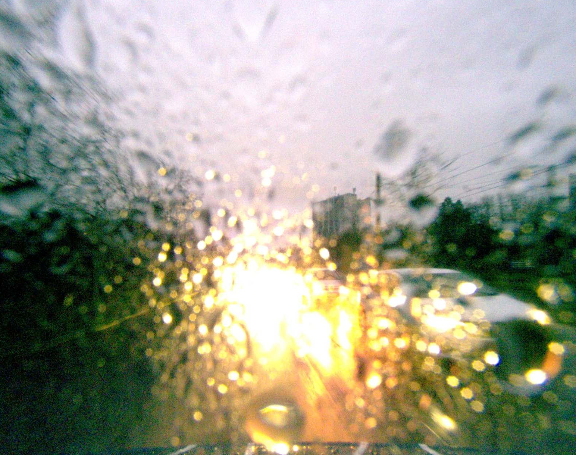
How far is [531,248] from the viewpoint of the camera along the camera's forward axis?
4854 cm

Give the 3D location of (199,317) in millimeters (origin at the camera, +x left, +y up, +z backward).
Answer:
(3353, -3343, -11926)

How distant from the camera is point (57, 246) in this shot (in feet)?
58.5

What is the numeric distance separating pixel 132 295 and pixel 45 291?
5745 mm

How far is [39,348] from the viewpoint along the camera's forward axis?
6613 millimetres

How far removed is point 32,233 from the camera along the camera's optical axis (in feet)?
62.0

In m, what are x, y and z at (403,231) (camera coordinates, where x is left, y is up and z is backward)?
(-15.91, -0.89, -49.80)

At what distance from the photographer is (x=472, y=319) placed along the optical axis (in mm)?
5646

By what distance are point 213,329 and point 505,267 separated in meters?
51.7

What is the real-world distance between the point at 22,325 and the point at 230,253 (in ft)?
203

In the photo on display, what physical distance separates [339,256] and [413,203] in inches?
2471

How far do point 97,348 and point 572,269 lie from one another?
1928 inches

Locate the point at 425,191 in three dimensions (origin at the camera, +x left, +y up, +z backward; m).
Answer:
(-6.83, 1.70, -18.26)

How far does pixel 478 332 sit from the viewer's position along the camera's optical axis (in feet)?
18.0

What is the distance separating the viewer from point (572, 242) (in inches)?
1802

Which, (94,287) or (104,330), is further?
(94,287)

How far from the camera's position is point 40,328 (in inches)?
352

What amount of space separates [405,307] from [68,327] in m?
9.36

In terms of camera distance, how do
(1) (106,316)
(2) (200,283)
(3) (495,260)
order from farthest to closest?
(3) (495,260)
(2) (200,283)
(1) (106,316)

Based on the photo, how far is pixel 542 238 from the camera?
161 feet

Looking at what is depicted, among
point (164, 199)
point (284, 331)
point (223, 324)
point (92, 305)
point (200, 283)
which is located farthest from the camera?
point (200, 283)

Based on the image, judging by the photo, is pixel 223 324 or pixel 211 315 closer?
pixel 223 324

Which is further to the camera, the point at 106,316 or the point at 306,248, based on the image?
the point at 306,248
